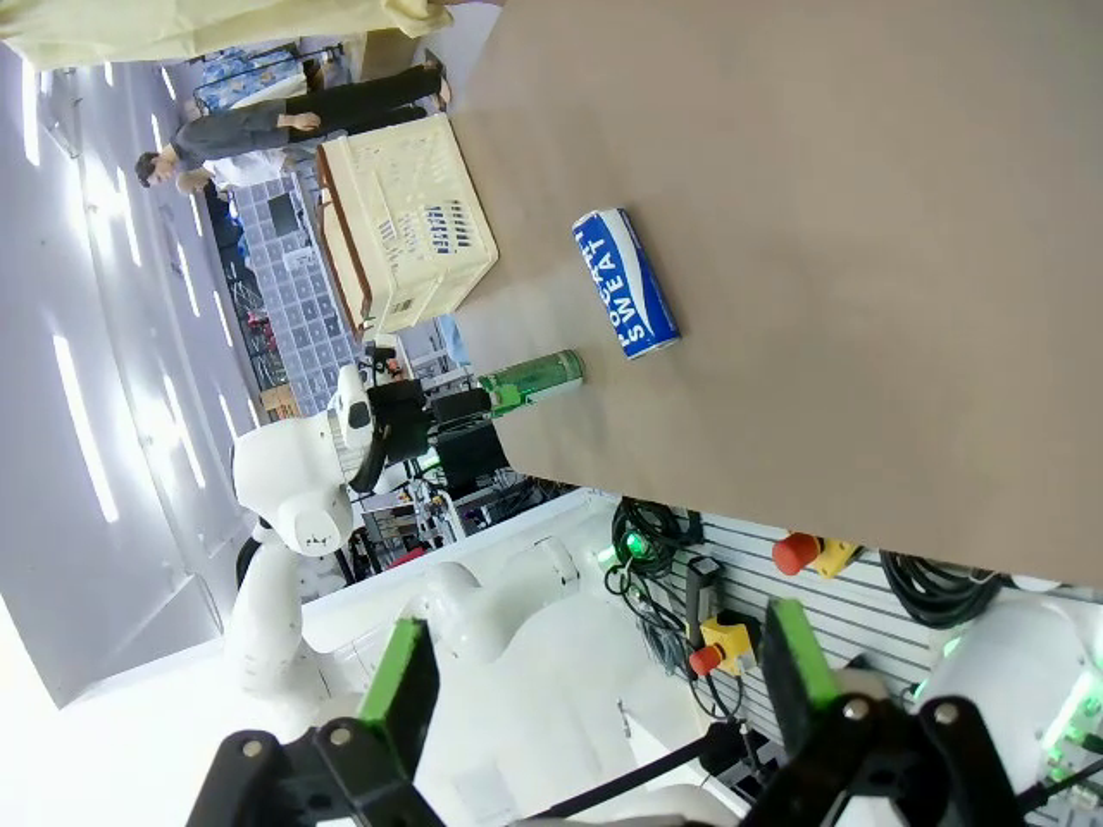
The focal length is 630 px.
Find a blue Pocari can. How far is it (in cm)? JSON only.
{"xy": [623, 271], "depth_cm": 50.9}
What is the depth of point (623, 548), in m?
1.009
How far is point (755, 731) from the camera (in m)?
0.935
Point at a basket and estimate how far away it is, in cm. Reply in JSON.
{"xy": [407, 216], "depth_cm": 79.3}
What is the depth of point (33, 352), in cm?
192.2
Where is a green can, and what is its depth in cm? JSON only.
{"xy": [519, 386], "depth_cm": 72.1}
